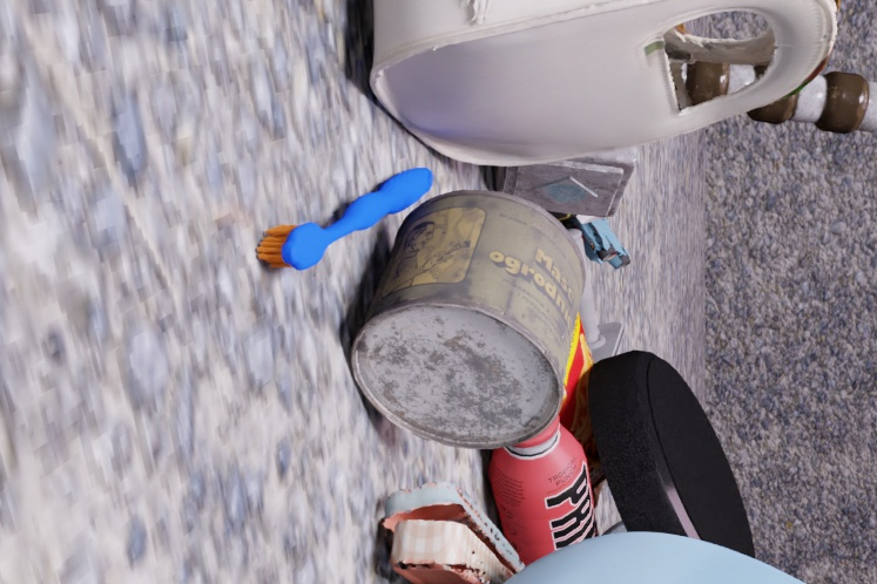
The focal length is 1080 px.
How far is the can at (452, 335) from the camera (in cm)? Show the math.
Edges: (467, 190), (467, 448)
Real span ≈ 11.3 cm
Span in the image = 448 − 190 = 258 px
Depth = focal length × real span ÷ span in the image = 1080 × 11.3 ÷ 258 = 47.3 cm
